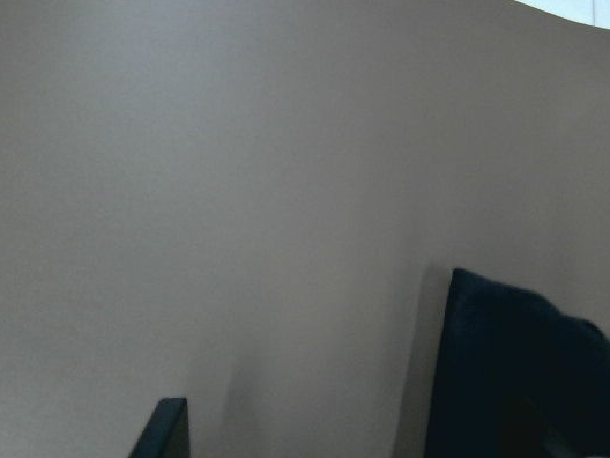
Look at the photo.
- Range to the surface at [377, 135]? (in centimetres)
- about 24.3cm
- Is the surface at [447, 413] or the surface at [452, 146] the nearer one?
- the surface at [447, 413]
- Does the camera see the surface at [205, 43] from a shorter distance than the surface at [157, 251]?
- nope
